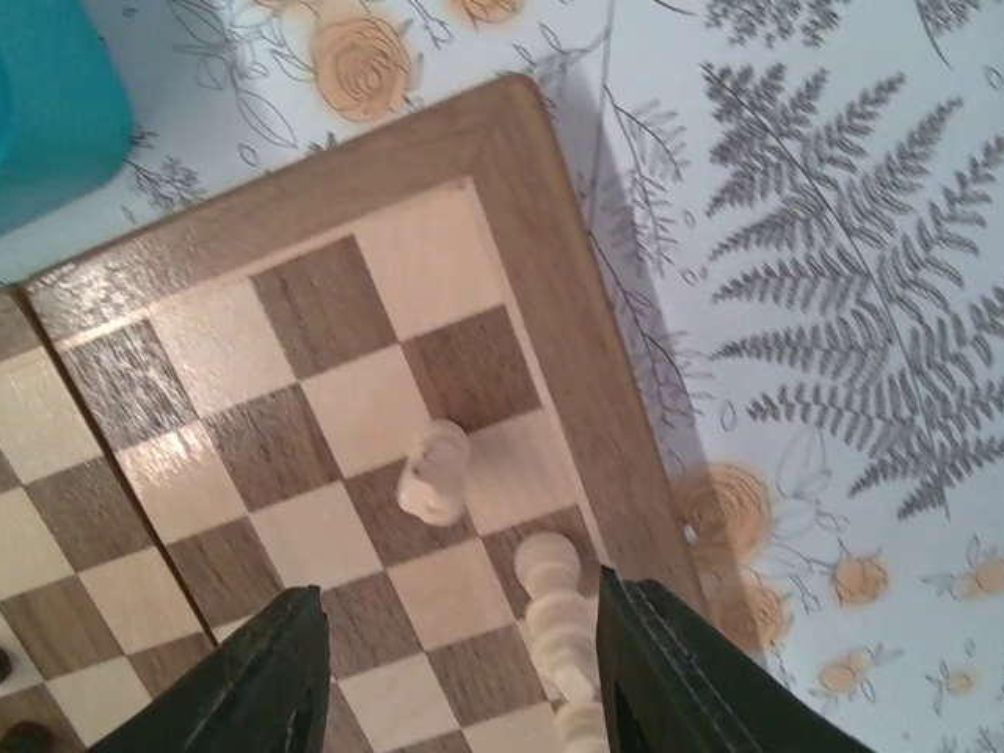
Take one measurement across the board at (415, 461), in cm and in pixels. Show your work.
Actual span ≈ 14.3 cm
Edge pixels: (174, 564), (629, 371)
Span in the image = √((629 - 174)² + (564 - 371)²) = 494 px
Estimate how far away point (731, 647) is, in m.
0.071
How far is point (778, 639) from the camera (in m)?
0.232
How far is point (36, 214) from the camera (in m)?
0.192
